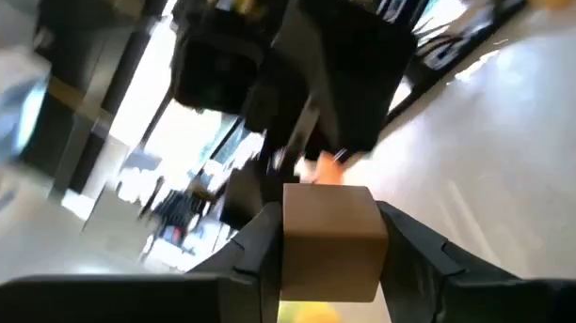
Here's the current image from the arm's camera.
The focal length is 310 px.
For this image, is the tan block at pixel (x=329, y=241) less than 0.2 metres away from the camera? True or false? -> True.
For this image, is the spot at pixel (x=72, y=49) less than 4 metres away from the camera? True or false? -> True.
For this image, is the spot at pixel (x=464, y=148) less than 0.8 metres away from the camera? True or false? -> True.
For this image, is the spot at pixel (x=92, y=220) less than 2 metres away from the camera? True or false? -> False.
For this image, is the spot at pixel (x=85, y=159) less than 1.7 metres away from the camera? True or false? -> False.
